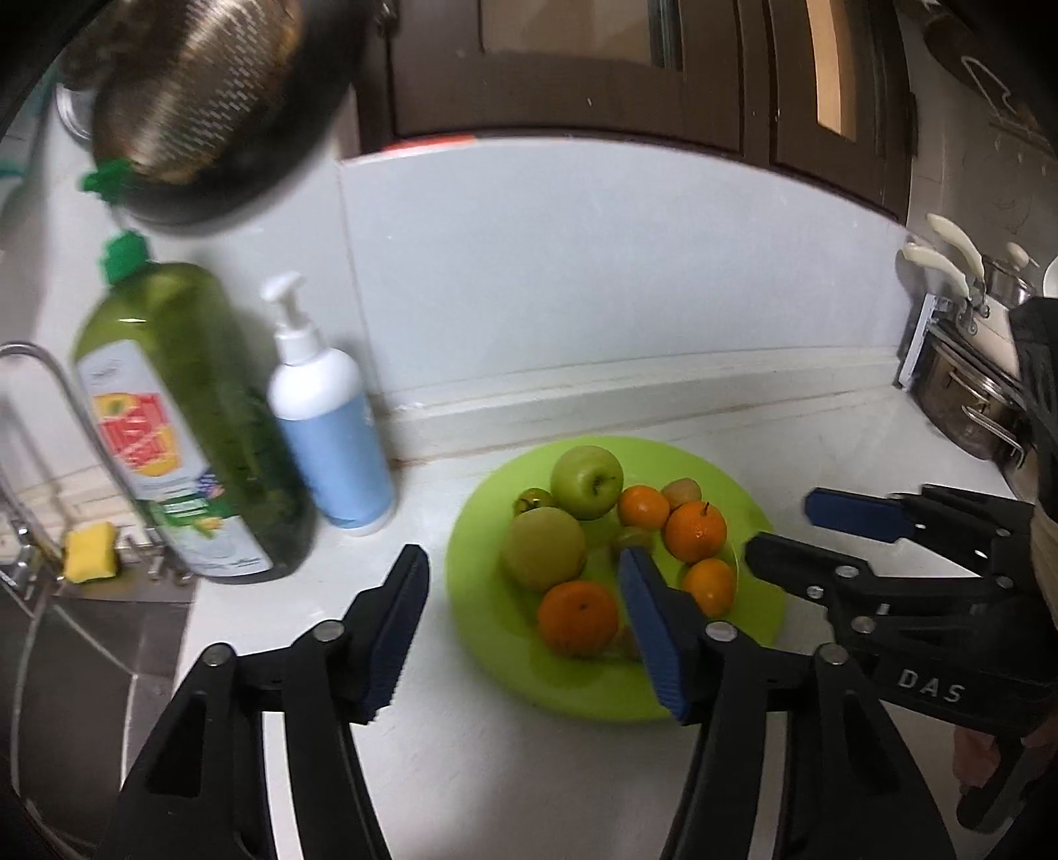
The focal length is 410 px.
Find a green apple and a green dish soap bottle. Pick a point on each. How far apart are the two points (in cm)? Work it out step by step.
Green apple: pixel (586, 475), depth ≈ 25.7 cm
Green dish soap bottle: pixel (192, 437), depth ≈ 16.4 cm
Gap across the image ≈ 21.8 cm
Depth gap = 25.7 − 16.4 = 9.3 cm
Total distance = √(gap across the image² + depth gap²) = √(21.8² + 9.3²) = 23.7 cm
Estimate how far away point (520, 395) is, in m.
0.339
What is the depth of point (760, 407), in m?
0.393
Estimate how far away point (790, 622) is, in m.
0.205
